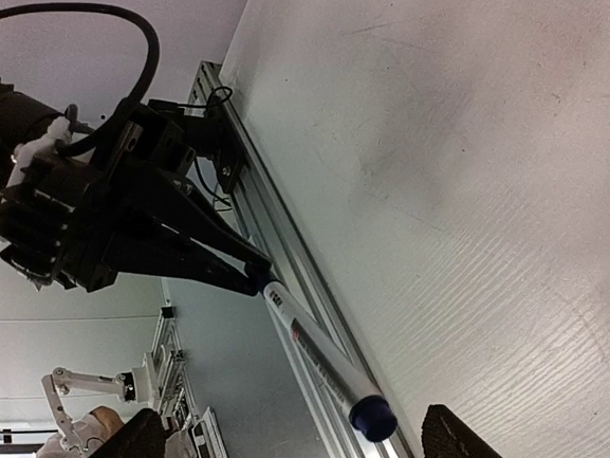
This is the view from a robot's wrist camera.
Input: Are my finger tips less than 1.1 centimeters off from the marker located at (x=317, y=354)?
Output: No
